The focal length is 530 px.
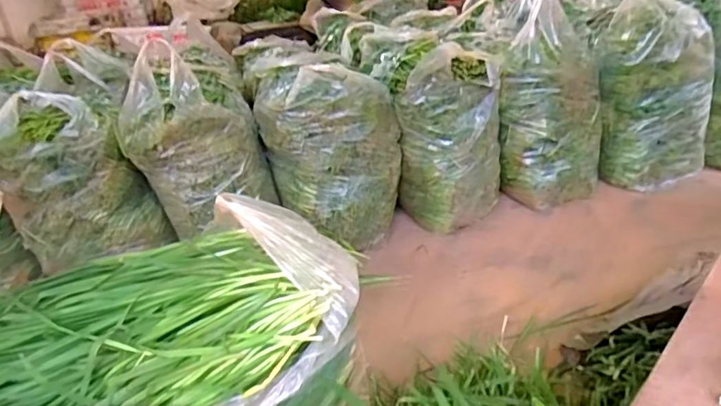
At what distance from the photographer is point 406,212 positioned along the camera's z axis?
158.0 cm

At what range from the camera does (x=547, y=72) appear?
56.53 inches

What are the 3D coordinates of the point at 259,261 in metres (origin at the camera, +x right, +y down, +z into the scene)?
(-0.125, 0.073, 0.650)

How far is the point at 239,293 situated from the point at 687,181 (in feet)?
5.012

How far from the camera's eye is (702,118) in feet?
5.023

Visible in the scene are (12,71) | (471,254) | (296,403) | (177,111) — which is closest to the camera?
(296,403)

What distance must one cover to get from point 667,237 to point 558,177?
12.76 inches

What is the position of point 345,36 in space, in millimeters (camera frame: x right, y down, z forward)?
(-51, -576, 1816)

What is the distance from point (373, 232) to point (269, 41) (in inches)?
38.54

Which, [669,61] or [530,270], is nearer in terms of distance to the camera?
[530,270]

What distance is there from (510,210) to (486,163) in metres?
0.207

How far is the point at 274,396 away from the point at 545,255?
104.3cm

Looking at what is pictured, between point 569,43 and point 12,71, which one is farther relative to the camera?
point 12,71

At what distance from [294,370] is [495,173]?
112.8cm

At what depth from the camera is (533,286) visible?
1.274 m

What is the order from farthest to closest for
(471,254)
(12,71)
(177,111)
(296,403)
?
(12,71), (471,254), (177,111), (296,403)

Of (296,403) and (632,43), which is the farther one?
(632,43)

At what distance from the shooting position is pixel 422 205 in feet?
4.984

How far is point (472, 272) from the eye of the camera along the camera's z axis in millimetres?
1370

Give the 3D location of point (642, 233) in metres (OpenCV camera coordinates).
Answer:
(0.754, 0.082, 1.407)

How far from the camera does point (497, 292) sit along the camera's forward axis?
128.6 cm

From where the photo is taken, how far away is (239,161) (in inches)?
52.62

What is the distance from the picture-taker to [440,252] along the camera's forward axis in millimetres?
1472
